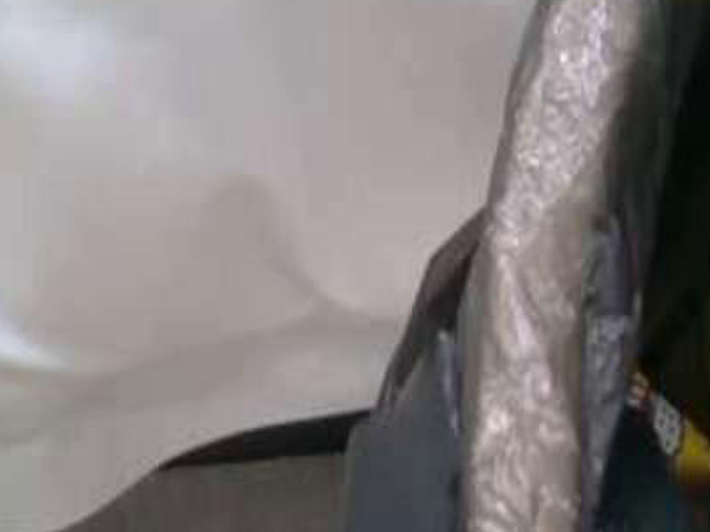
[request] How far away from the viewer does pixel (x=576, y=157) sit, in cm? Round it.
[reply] Roughly 11 centimeters.
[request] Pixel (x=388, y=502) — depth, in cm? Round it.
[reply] Roughly 11 centimeters.
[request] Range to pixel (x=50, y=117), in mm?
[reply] Roughly 252 millimeters.
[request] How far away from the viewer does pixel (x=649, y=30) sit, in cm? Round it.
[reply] Roughly 12 centimeters.
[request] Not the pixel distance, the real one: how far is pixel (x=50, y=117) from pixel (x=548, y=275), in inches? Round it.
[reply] Roughly 7 inches.
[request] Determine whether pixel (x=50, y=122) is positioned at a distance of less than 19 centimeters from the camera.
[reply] No.
